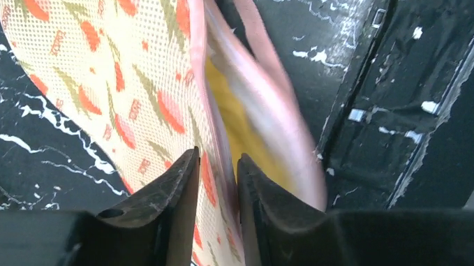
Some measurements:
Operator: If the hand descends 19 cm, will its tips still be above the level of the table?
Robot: No.
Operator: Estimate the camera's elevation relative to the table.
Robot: 25.3 cm.
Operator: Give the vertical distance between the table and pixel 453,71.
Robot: 0.0 cm.
